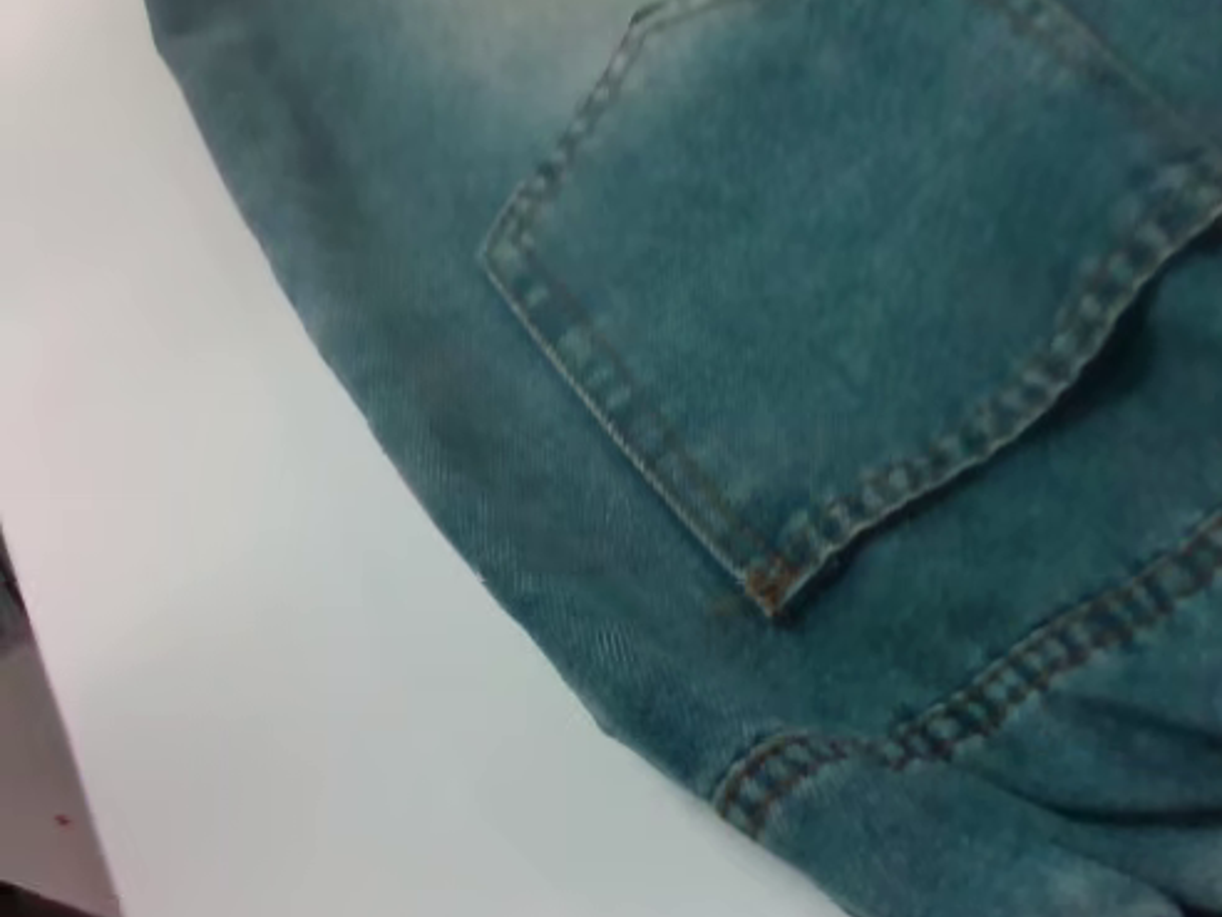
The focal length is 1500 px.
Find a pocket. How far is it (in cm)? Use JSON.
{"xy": [858, 195], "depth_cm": 29.1}
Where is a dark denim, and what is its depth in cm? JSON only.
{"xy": [997, 391], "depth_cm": 26.0}
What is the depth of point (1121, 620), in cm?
23.5
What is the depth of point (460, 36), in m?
0.355
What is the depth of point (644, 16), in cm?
33.6
